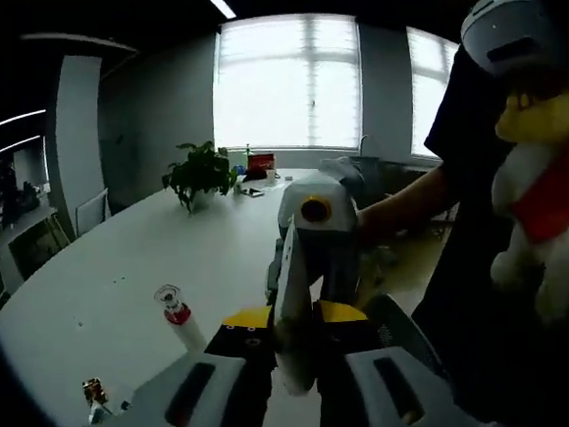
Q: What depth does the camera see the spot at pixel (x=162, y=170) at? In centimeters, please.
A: About 256.5 centimeters.
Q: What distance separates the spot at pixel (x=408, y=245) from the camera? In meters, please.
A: About 1.981 meters.
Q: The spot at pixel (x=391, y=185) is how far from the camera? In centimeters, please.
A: About 212.3 centimeters.
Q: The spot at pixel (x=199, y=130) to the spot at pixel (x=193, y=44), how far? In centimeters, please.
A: About 129.4 centimeters.
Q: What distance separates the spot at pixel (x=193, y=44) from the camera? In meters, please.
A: About 1.898 meters.
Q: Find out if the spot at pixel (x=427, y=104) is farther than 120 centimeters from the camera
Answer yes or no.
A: Yes.
